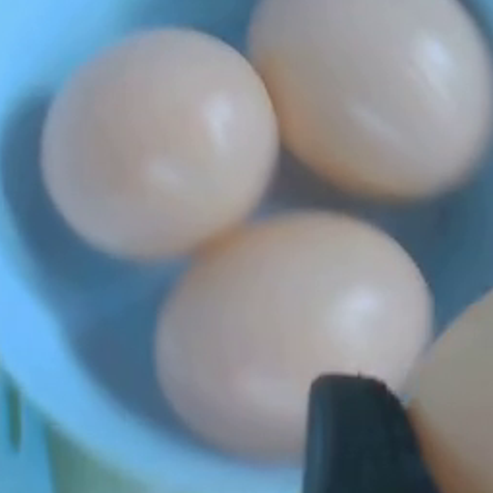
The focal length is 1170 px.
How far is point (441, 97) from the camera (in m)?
0.219
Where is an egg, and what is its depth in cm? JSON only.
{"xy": [374, 62], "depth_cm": 21.7}
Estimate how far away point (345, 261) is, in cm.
21.2
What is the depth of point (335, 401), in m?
0.108
